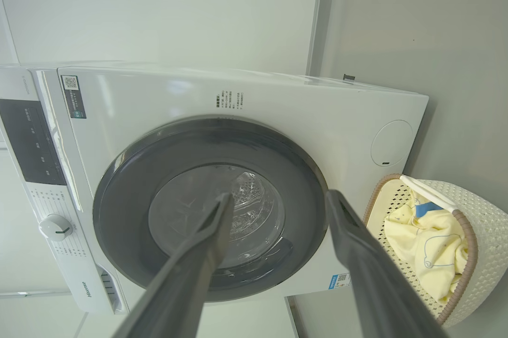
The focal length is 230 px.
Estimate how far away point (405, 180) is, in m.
0.396
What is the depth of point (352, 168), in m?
0.502
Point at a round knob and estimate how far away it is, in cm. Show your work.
Pixel: (55, 228)
Endpoints: (46, 217), (64, 238)
Span in pixels = sqrt((64 - 46)^2 + (238 - 217)^2) = 28 px
Actual span: about 5.2 cm
Distance from the camera = focal length * actual span / span in pixels = 230 * 5.2 / 28 = 42.7 cm
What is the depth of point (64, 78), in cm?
33.6
